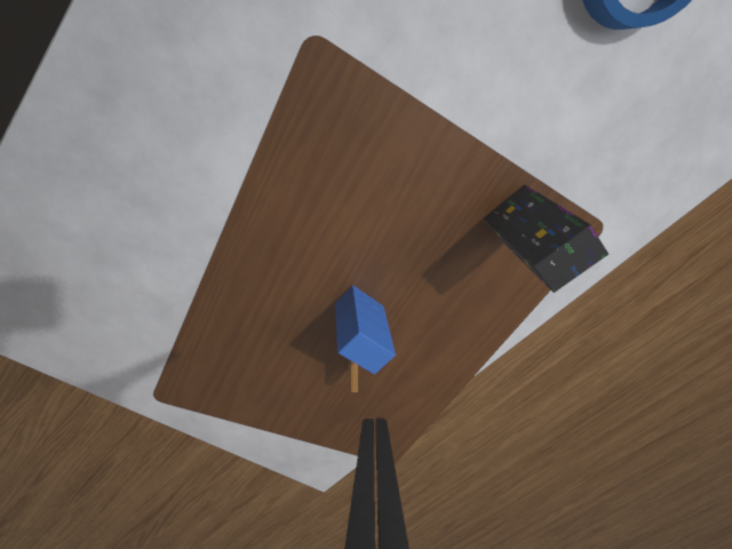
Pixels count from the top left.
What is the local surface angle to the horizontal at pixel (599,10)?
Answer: 90°
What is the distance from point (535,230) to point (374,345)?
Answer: 17.3 centimetres
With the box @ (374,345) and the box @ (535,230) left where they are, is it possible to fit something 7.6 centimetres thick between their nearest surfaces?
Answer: yes
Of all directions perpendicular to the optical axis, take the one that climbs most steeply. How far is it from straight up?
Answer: 60°
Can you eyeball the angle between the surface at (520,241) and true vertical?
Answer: 0°
